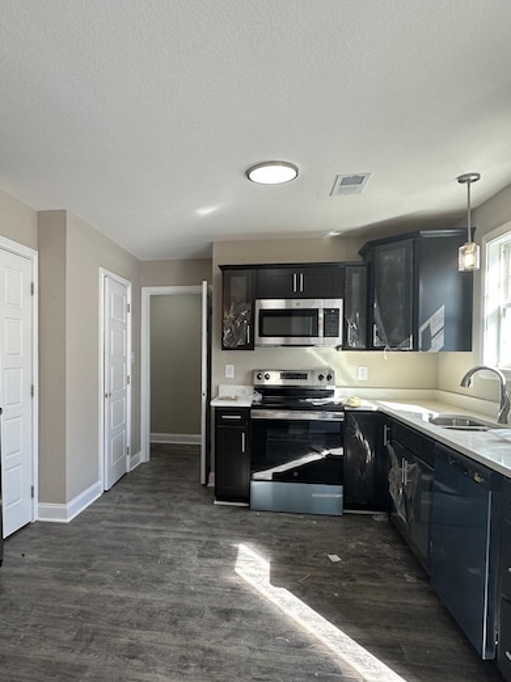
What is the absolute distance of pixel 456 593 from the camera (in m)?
2.22

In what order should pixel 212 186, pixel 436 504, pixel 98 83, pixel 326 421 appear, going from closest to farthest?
pixel 98 83, pixel 436 504, pixel 212 186, pixel 326 421

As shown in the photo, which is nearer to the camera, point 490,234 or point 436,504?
point 436,504

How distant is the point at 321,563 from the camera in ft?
9.41

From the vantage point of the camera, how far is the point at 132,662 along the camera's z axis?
1.79 m

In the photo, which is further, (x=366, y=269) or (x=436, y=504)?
(x=366, y=269)

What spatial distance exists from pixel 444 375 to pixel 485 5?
318cm

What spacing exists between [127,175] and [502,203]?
2.59m

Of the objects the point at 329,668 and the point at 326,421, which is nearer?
the point at 329,668

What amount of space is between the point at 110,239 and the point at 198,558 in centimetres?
306

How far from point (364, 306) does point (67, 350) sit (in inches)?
105

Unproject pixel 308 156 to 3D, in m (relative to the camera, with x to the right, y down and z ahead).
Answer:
(0.28, -1.05, 2.64)

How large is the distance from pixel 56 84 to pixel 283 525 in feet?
10.7

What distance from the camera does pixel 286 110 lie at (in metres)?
2.14

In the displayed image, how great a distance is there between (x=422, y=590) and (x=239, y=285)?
2.78 m

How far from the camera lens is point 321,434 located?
12.5ft

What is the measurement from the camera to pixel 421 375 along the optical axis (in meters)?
4.43

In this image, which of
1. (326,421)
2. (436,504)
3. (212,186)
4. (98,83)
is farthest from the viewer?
(326,421)

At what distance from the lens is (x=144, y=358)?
527cm

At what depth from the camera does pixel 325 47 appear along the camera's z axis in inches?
67.5

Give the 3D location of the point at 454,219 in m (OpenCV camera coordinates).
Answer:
(1.67, -1.03, 4.10)

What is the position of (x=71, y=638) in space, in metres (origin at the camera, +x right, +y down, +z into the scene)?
(-0.88, 1.42, 1.91)

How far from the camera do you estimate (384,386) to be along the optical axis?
4.43 meters
